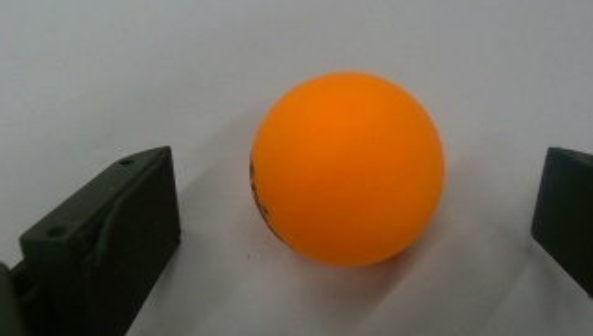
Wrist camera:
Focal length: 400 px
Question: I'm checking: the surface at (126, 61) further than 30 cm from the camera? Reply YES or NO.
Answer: NO

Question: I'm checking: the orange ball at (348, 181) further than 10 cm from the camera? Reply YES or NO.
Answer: NO

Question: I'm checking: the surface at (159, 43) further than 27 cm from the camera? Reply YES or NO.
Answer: NO

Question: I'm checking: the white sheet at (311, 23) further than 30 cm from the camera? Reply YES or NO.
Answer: NO

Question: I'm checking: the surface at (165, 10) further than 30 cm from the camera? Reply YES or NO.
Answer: NO

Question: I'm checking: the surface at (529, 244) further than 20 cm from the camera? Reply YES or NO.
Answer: NO

